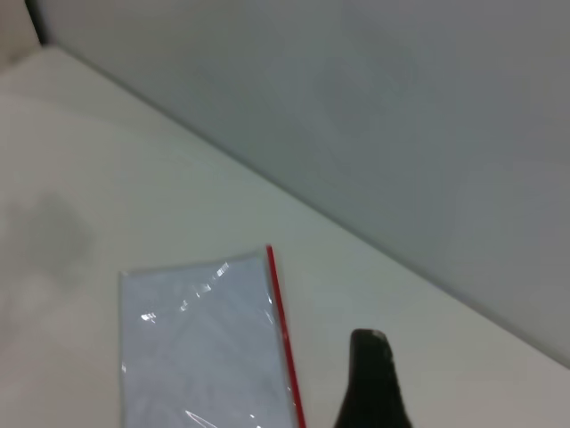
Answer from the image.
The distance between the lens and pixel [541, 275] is 0.69 m.
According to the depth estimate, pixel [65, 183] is 0.91 m from the camera.
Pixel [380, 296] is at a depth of 0.84 m.
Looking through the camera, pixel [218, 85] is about 0.85 m away.
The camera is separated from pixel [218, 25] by 0.75 m.
